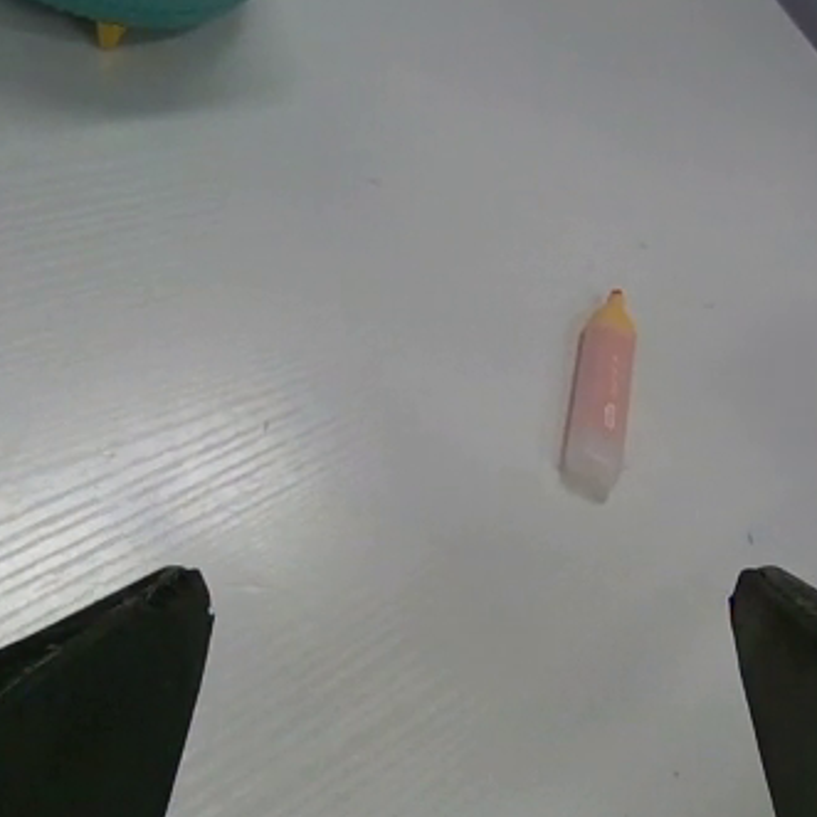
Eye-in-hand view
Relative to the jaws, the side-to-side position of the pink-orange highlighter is forty-five millimetres right.
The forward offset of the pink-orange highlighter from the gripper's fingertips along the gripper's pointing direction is one hundred eighty-eight millimetres.
